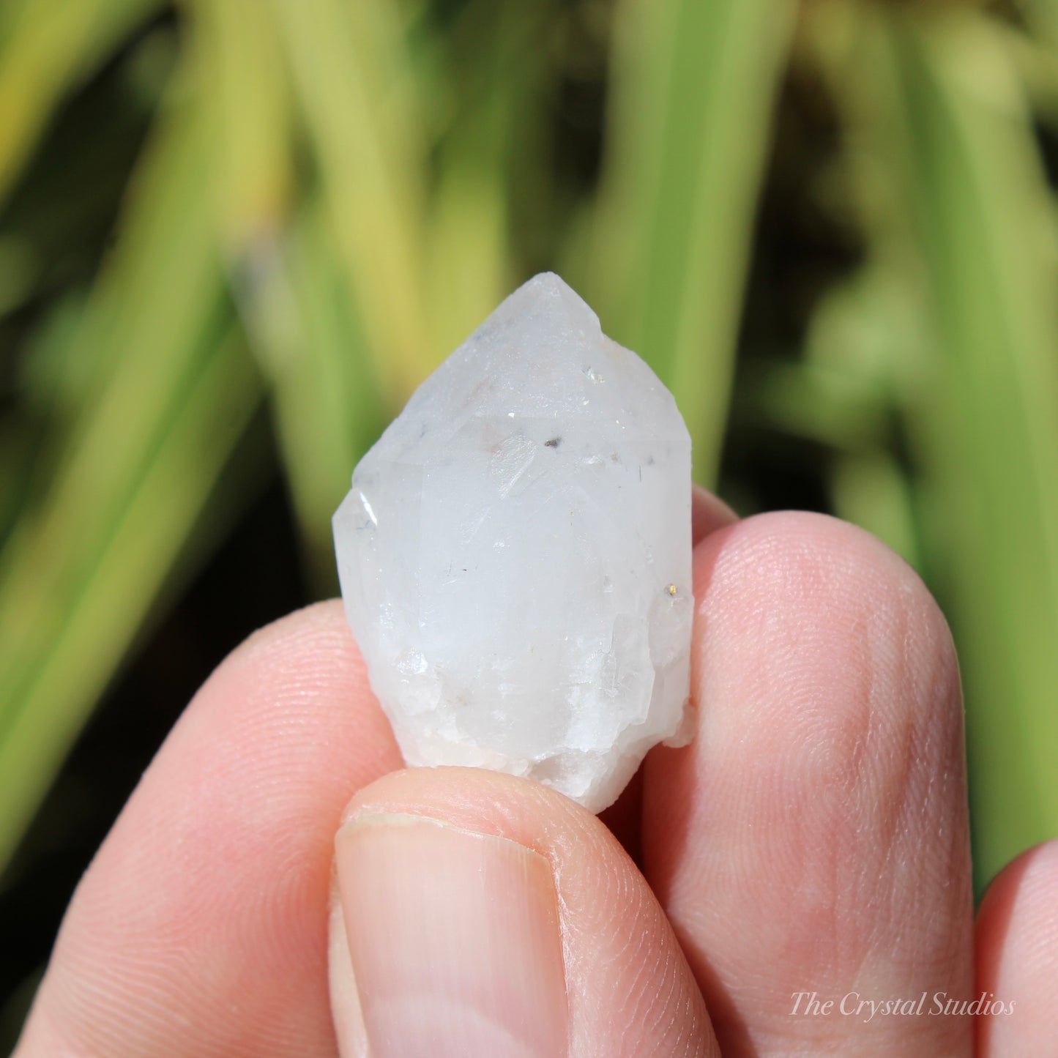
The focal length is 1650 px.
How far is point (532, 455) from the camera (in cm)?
9.2
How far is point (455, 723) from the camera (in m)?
0.094
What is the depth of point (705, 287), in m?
0.133
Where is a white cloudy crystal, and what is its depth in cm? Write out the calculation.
Pixel: (529, 553)
Edges: (525, 772), (537, 277)
Apparent span = √((537 - 525)² + (772 - 277)²) = 495 px
True span ≈ 2.8 cm
Depth = focal length · true span / apparent span = 1650 · 2.8 / 495 = 9.3 cm
